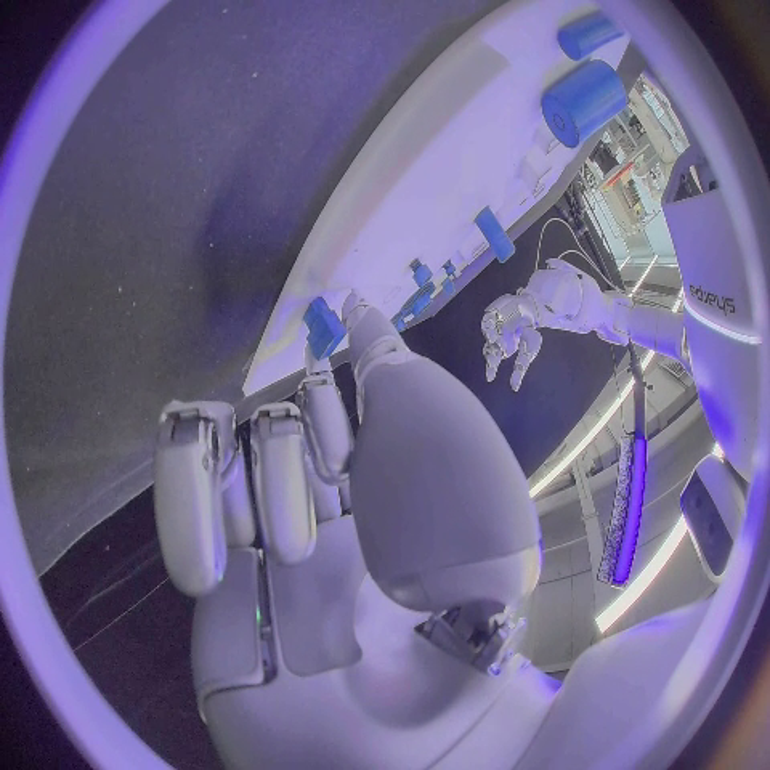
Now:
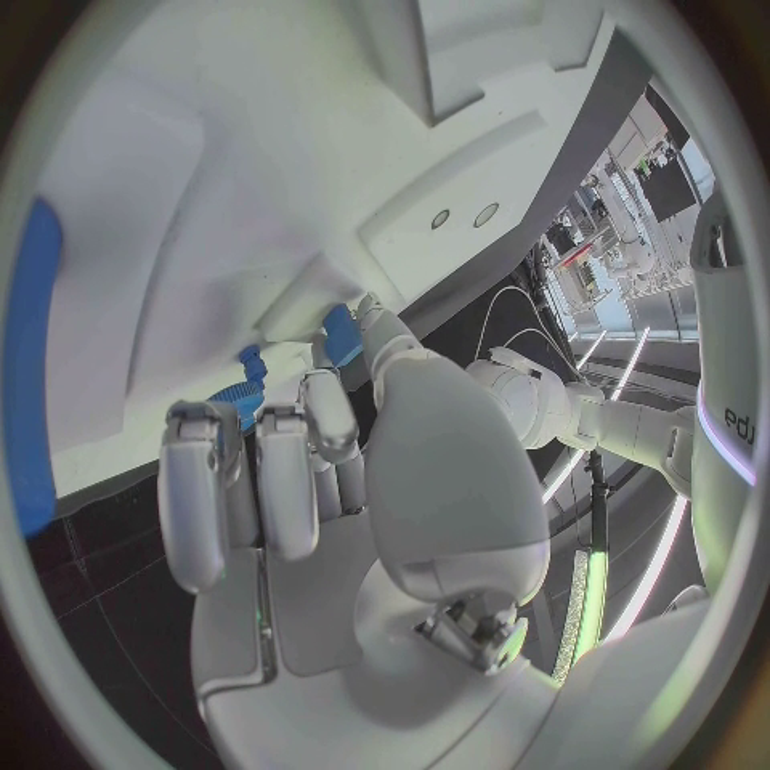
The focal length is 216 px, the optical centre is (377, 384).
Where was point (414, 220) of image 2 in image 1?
[515, 204]
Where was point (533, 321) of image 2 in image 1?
[577, 243]
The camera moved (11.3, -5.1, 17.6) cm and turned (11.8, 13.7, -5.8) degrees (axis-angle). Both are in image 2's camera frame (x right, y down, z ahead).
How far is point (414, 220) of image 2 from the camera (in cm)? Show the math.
Match in image 1: (515, 204)
Lens distortion: too large to triangulate
Depth by eye ~ 9.6 cm
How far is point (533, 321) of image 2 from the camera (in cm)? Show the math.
Match in image 1: (577, 243)
Lens distortion: too large to triangulate
Depth by eye ~ 61.1 cm
